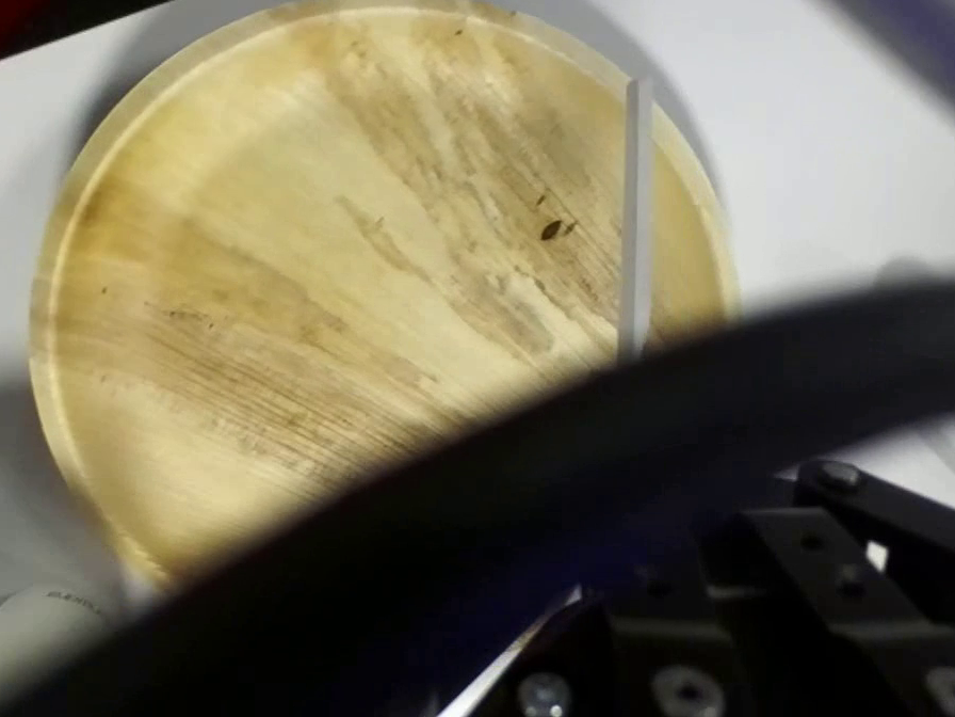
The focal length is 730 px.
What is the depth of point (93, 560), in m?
0.294
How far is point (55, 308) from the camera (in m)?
0.244
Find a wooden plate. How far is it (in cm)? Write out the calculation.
Pixel: (270, 248)
Edges: (34, 390), (619, 93)
Size in pixels = √((619 − 34)² + (390 − 93)²) = 656 px
Real size ≈ 22.8 cm
Depth = focal length × real size / size in pixels = 730 × 22.8 / 656 = 25.4 cm
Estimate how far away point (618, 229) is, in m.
0.286
